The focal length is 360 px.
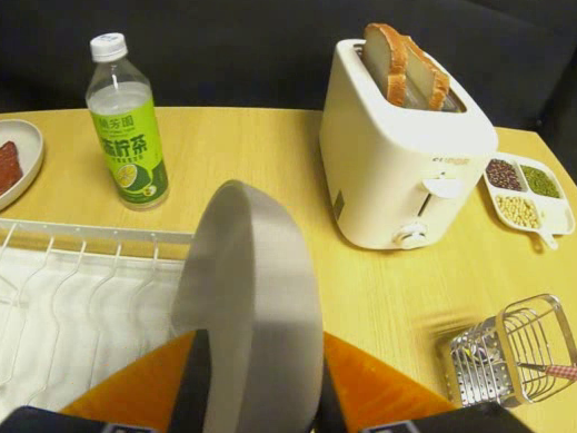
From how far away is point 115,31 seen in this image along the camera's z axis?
0.41 m

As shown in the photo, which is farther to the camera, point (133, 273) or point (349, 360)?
point (133, 273)

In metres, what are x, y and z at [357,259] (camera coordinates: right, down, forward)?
(0.068, 0.049, 0.351)

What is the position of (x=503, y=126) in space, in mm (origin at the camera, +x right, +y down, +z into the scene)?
(501, -227, 714)

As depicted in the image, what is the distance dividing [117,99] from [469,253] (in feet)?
1.27

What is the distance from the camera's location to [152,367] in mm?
107

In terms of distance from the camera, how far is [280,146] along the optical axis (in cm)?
44.6

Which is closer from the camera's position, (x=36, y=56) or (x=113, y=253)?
(x=113, y=253)

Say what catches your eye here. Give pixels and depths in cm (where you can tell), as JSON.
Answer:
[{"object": "basket", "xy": [508, 357], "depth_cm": 20.3}, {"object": "upright plate", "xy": [251, 312]}]

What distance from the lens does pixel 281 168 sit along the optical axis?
0.42 m

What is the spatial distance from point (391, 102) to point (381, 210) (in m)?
0.11

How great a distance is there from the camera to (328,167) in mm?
399

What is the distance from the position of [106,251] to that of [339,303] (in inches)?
8.80

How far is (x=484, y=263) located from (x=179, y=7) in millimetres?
531

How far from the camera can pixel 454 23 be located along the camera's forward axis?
18.99 inches

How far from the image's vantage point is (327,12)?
0.45 meters

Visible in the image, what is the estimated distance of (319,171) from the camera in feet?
1.39

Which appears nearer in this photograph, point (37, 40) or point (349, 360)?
point (349, 360)
